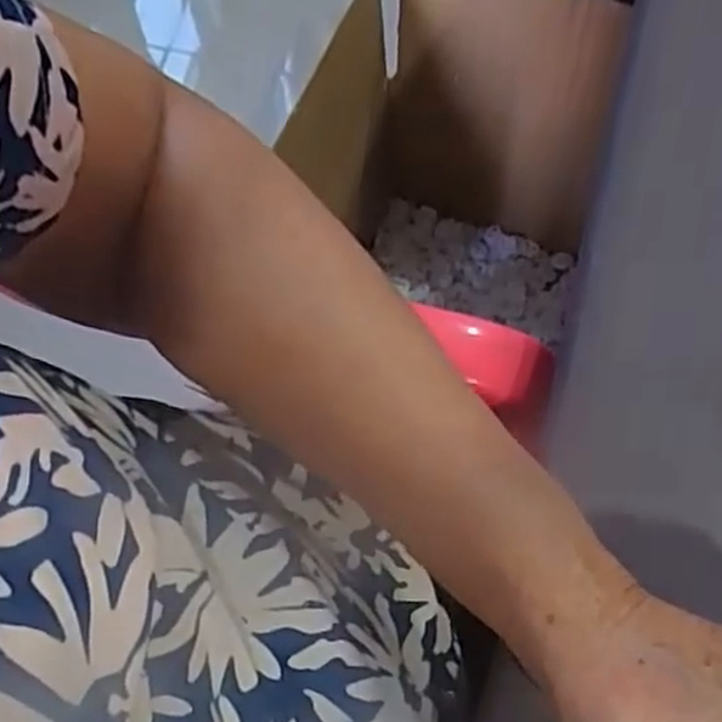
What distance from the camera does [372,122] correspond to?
2.872 feet

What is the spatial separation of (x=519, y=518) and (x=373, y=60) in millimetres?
670

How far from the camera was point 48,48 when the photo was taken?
248mm

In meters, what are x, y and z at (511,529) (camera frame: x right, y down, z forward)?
(0.039, 0.043, 0.213)

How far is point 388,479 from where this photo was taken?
9.37 inches

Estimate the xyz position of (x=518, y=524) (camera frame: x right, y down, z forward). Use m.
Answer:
(0.041, 0.042, 0.214)

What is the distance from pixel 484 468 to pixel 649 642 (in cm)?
6.3

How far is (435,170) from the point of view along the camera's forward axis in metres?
0.90

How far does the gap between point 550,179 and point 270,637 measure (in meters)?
0.71

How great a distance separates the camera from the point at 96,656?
18.5 centimetres

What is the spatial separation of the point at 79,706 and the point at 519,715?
13.2cm

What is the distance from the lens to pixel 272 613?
0.26m

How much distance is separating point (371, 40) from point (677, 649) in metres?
0.70

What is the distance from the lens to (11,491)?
0.18 m

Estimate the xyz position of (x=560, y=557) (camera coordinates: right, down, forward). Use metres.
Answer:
(0.050, 0.049, 0.206)

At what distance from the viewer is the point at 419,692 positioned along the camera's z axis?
0.29m

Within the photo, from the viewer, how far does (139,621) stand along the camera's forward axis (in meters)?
0.20
